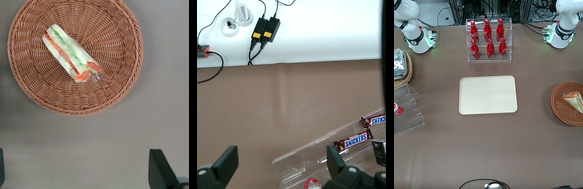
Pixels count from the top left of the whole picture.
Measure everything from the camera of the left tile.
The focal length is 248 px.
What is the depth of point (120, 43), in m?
0.564
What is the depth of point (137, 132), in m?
0.641
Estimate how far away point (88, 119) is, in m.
0.633
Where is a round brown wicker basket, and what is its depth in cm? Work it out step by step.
Pixel: (31, 90)
Endpoints: (8, 48), (143, 48)
Apparent size = 143 - 8 = 135 px
Actual size ≈ 29.1 cm
Distance = focal length * actual size / apparent size = 248 * 29.1 / 135 = 53.5 cm
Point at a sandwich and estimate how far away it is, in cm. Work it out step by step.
Pixel: (70, 53)
Endpoints: (61, 66), (80, 46)
Apparent size = sqrt((80 - 61)^2 + (66 - 46)^2) = 28 px
Actual size ≈ 5.5 cm
Distance = focal length * actual size / apparent size = 248 * 5.5 / 28 = 48.7 cm
